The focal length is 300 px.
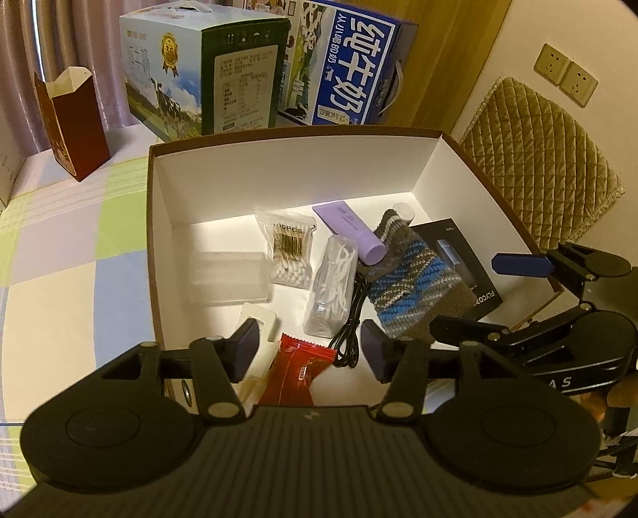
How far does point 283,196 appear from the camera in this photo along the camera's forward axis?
339mm

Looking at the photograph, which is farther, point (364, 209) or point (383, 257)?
point (364, 209)

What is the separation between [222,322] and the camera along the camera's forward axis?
268mm

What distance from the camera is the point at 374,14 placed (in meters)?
0.29

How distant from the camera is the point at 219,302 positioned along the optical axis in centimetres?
27.7

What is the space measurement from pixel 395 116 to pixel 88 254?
69.9cm

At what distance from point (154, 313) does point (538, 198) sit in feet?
2.52

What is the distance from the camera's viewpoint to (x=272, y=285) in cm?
30.1

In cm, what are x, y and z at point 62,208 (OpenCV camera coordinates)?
(-34.3, -6.1, 29.9)

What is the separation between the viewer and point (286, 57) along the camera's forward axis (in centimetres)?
40.4

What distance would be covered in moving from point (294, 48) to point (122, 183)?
327 mm

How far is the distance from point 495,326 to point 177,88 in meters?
0.39

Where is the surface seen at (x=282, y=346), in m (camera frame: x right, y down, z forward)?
(-0.025, 0.079, 0.244)

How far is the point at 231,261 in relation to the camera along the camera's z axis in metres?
0.28

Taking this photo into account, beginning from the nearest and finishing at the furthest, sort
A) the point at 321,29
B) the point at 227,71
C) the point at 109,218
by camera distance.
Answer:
the point at 227,71 → the point at 109,218 → the point at 321,29

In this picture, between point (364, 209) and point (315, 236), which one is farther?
point (364, 209)

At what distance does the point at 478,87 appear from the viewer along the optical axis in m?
0.66
